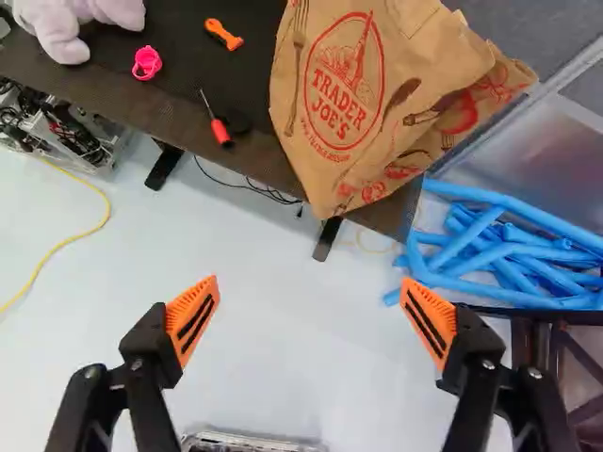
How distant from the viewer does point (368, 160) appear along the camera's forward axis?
30.3 centimetres

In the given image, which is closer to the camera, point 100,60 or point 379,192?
point 379,192

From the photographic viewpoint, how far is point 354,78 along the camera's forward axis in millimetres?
330

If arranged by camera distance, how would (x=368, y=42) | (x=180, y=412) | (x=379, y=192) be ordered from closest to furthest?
(x=368, y=42) < (x=379, y=192) < (x=180, y=412)

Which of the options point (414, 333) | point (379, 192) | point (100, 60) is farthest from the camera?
point (414, 333)

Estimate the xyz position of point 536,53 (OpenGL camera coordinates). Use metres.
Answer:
(0.647, 0.523, -0.613)

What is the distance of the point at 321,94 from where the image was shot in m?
0.39

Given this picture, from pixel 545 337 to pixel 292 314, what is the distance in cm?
88.8

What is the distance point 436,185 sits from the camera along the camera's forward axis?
109.3cm

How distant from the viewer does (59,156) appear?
932mm

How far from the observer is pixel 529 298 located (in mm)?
986

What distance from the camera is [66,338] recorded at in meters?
0.90

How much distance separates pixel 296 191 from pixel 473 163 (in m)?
0.95

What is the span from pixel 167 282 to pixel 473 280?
150.7cm

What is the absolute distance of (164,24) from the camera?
1.827ft

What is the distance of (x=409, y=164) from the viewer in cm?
33.9

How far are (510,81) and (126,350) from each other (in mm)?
329

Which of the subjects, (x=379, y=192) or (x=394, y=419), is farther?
(x=394, y=419)

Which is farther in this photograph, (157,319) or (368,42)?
(368,42)

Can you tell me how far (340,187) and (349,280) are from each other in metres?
0.80

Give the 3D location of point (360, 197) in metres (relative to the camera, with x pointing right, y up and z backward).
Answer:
(0.097, 0.074, -0.444)

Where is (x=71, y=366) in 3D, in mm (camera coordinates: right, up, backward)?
(-979, -538, -876)

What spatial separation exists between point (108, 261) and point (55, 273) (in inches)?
8.89
